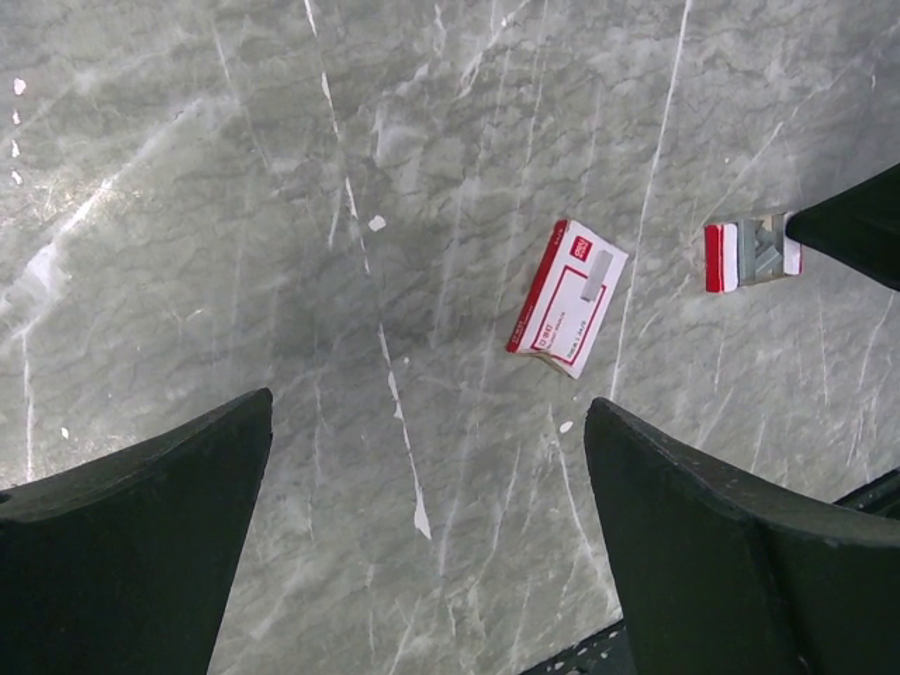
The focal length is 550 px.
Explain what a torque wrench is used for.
It tightens a bolt or nut to a chosen torque.

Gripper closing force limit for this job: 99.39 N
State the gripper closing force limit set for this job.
99.39 N

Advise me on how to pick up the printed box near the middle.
Grip it gently by its long sides to avoid crushing it.

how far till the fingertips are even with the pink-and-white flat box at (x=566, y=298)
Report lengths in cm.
~10.1 cm

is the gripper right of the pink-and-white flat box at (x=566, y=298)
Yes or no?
no

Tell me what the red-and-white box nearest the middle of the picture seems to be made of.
Thin cardboard

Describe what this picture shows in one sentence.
Two small red-and-white boxes, one of them with a grey section, lie on a grey marbled surface with pale streaks, with dark gripper parts at the edges of the view.

